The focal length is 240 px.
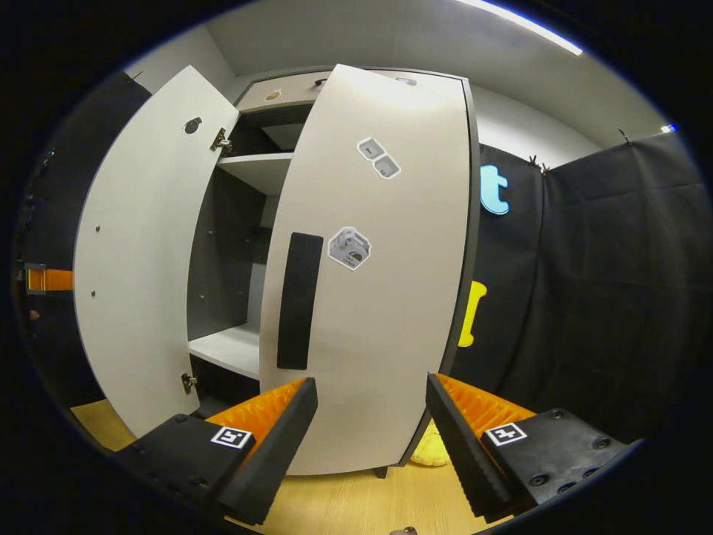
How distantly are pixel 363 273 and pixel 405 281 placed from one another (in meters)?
0.058

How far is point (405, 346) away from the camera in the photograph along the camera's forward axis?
0.320m

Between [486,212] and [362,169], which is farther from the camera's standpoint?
[486,212]

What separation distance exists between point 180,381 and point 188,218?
385 millimetres

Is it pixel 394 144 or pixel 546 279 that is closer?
pixel 394 144

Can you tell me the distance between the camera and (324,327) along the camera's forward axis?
0.313 meters

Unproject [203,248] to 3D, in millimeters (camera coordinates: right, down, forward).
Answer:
(-335, -49, 440)

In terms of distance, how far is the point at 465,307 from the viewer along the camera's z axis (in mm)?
324

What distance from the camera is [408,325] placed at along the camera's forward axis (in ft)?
1.050

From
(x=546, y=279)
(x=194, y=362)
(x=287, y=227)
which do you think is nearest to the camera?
(x=287, y=227)

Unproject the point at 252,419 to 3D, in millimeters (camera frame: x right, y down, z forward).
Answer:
(-51, 82, 83)

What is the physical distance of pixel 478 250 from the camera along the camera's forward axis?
91.5 cm

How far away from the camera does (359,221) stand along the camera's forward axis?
1.029 feet

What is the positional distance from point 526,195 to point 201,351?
1419 mm

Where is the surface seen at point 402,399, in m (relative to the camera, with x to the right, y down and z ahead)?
(0.071, 0.240, 0.322)

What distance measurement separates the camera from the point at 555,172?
82.6 centimetres

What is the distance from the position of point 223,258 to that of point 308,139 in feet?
1.265

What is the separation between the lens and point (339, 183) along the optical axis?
0.312 meters

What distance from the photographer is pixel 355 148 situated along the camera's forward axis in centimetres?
31.3

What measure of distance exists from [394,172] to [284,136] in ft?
1.440

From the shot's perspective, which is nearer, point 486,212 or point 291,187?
point 291,187

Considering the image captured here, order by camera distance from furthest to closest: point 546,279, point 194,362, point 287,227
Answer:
point 546,279 → point 194,362 → point 287,227

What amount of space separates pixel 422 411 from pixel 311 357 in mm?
220
